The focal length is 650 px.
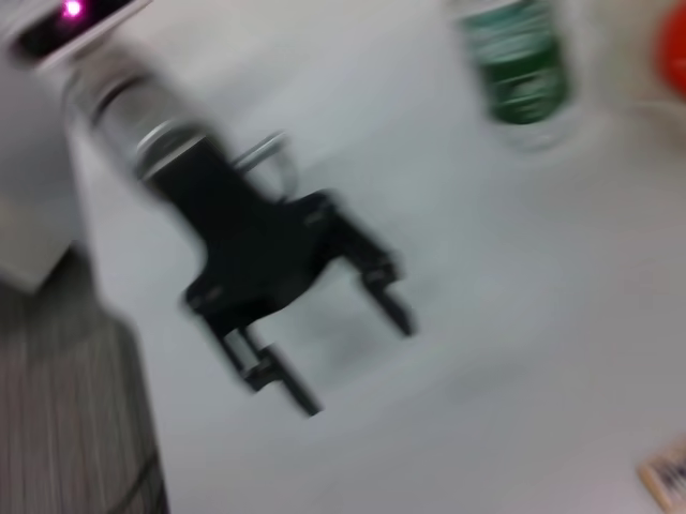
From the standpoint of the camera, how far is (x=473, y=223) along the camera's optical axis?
426 mm

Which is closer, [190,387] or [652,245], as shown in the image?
[652,245]

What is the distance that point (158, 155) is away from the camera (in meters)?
0.342

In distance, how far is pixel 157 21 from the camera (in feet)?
2.407

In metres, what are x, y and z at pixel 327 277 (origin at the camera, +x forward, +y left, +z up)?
(0.448, 0.016, -0.013)

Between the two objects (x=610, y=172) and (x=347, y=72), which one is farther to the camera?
(x=347, y=72)

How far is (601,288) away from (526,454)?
4.08 inches

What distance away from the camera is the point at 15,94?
809 mm

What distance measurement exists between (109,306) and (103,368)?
2.740ft

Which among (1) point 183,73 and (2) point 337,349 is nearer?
(2) point 337,349

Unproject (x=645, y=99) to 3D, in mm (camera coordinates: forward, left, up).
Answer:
(426, -192, 104)

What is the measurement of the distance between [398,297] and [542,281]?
90 millimetres

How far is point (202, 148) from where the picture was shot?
34.5cm

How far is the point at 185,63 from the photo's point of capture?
2.174 feet

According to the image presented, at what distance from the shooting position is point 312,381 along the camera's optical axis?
407 millimetres

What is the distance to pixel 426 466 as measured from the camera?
35.1 centimetres
